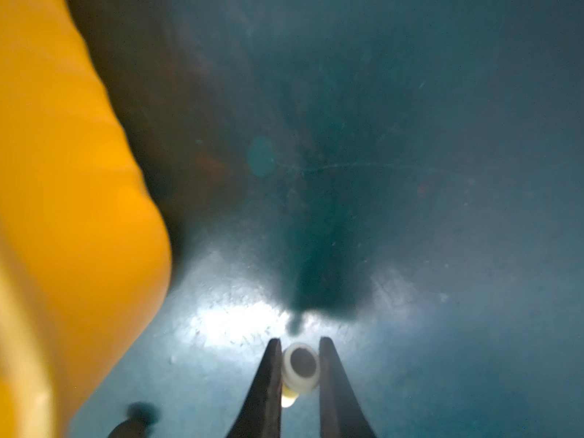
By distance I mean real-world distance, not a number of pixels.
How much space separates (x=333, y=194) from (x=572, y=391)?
14.3 cm

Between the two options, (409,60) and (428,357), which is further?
(428,357)

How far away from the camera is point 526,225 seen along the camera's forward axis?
10.2 cm

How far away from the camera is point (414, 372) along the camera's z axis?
11.9cm

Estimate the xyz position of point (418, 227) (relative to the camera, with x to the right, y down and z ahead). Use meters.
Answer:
(0.054, 0.003, 0.105)

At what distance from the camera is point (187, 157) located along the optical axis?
10.5 cm

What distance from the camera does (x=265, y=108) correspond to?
99mm

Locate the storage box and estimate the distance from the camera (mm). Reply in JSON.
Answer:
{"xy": [52, 190], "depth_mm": 58}

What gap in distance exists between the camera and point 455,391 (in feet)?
0.391

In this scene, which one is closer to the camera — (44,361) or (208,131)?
(44,361)

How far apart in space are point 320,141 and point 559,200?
100mm

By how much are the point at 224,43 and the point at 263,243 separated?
77 millimetres

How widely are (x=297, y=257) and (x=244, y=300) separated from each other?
0.105 feet

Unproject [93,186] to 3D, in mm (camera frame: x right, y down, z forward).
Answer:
(-58, -9, 71)

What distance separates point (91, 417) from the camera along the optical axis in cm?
13.6

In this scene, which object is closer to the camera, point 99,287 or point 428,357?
point 99,287

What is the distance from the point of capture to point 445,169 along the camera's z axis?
3.92 inches

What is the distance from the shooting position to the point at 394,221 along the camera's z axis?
10.5 cm
